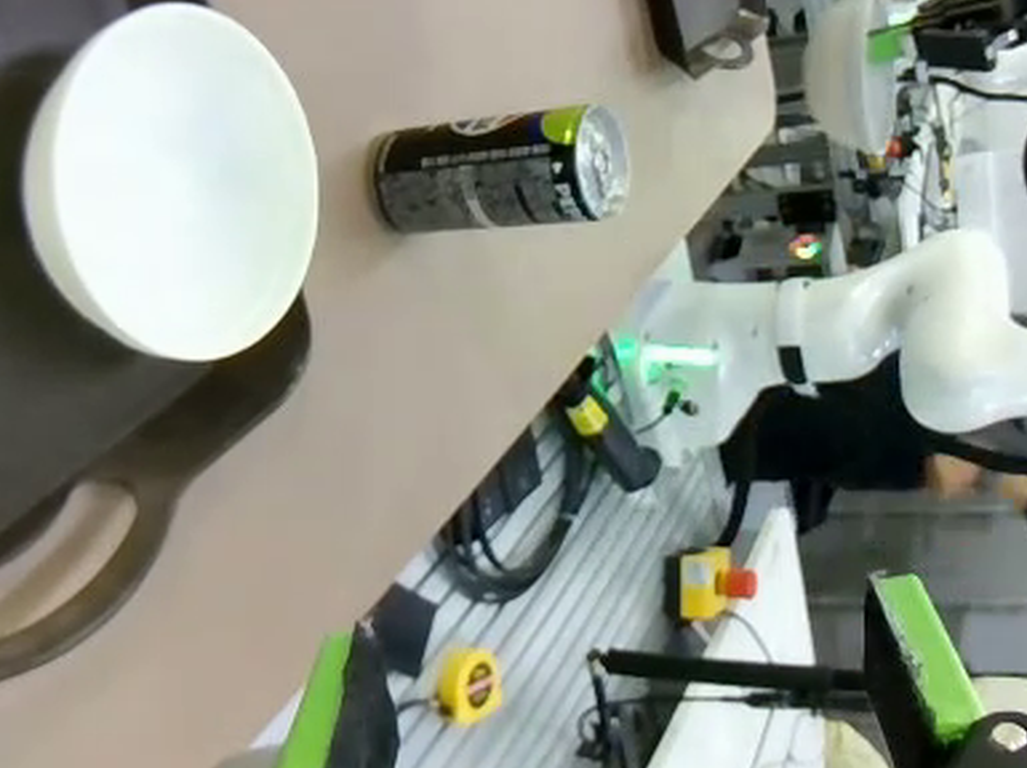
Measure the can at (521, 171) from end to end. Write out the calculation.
True span ≈ 12.3 cm
Endpoints: (371, 192), (628, 157)
Span in the image = sqrt((628 - 371)^2 + (192 - 157)^2) = 259 px
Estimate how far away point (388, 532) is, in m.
0.47
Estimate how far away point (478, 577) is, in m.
0.75
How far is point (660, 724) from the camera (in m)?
1.06
